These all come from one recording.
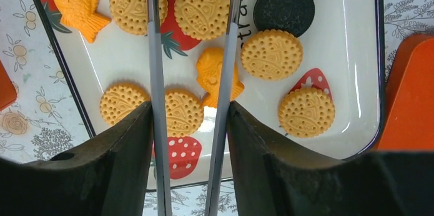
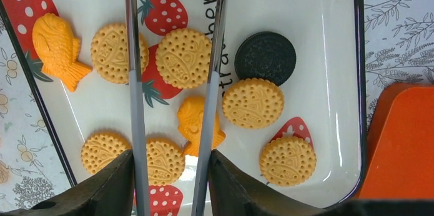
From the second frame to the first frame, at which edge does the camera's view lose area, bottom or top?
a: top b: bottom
a
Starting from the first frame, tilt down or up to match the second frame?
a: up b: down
a
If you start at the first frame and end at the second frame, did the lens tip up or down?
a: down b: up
b
